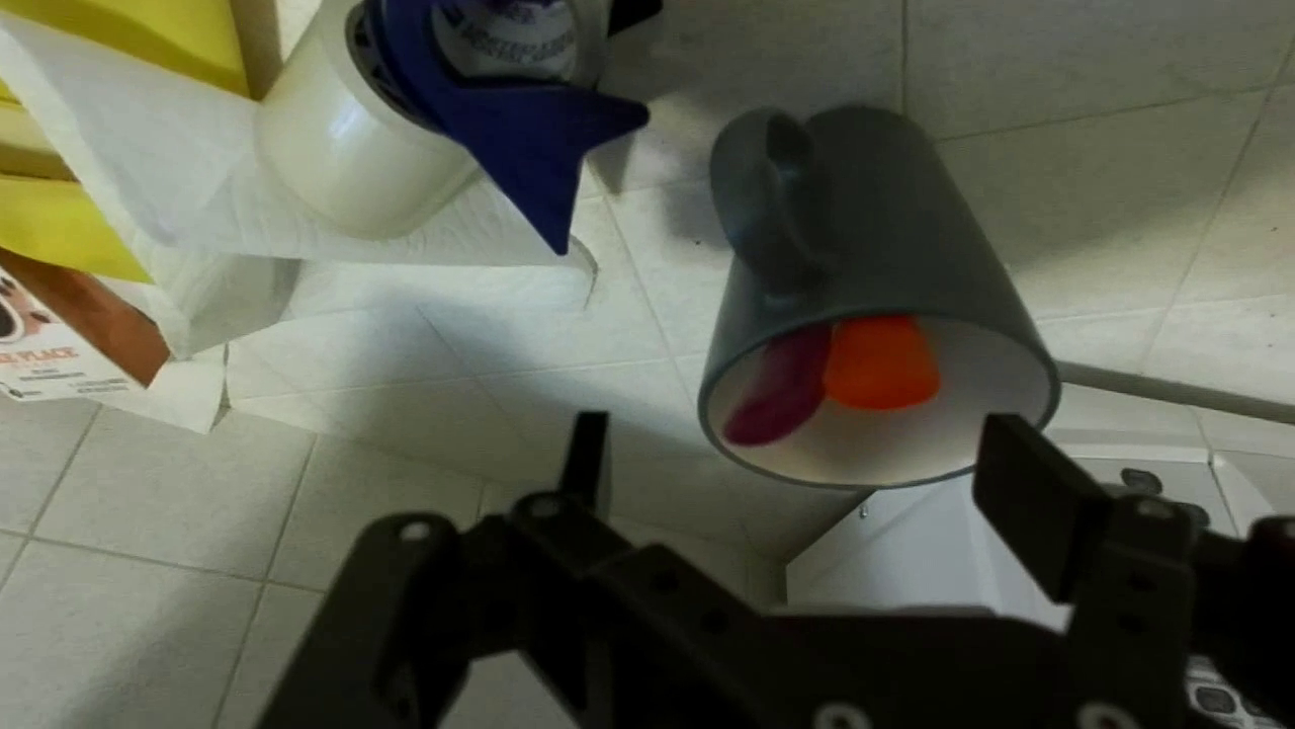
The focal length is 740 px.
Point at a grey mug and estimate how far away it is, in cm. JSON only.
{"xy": [900, 223], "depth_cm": 18.9}
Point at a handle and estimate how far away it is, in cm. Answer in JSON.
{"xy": [750, 203], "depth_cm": 16.9}
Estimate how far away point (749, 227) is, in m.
0.169
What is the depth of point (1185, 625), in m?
0.086
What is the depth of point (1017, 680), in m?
0.085
